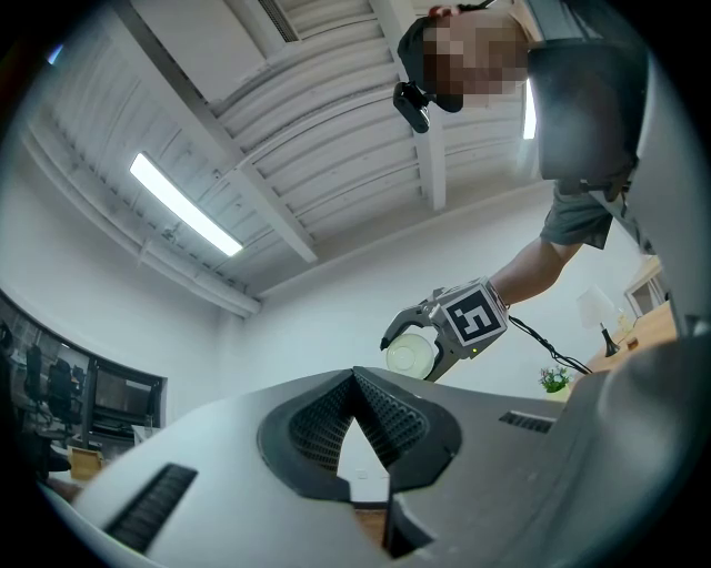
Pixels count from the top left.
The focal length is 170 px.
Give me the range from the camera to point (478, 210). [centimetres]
Around 145.3cm.

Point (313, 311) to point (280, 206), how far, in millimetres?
Around 1062mm.

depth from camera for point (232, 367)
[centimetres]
Around 158.3cm.

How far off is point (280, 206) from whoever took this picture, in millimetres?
Around 1289mm.

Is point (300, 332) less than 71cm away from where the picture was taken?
No.

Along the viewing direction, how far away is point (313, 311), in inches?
Around 67.0in.

